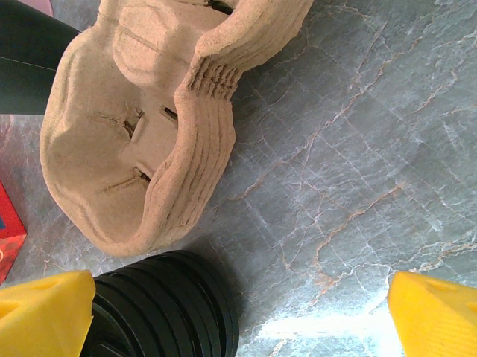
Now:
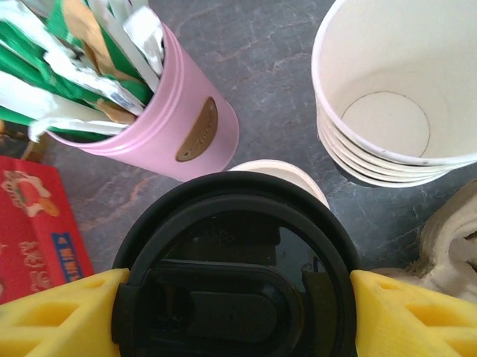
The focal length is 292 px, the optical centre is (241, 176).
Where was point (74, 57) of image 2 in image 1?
out of view
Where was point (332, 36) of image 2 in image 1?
out of view
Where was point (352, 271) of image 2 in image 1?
on the gripper
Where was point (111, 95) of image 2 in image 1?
out of view
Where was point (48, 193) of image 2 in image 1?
out of view
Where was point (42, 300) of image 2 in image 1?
on the gripper
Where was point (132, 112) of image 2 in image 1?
out of view
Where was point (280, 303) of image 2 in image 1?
out of view
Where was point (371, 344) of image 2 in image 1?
on the gripper
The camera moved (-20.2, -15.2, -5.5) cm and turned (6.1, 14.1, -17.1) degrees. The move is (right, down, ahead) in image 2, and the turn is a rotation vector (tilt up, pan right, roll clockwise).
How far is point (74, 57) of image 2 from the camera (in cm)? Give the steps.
Match in image 1: out of view, so can't triangulate
Depth by eye: about 11.2 cm
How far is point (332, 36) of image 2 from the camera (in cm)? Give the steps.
Match in image 1: out of view, so can't triangulate
Depth by eye: about 13.0 cm
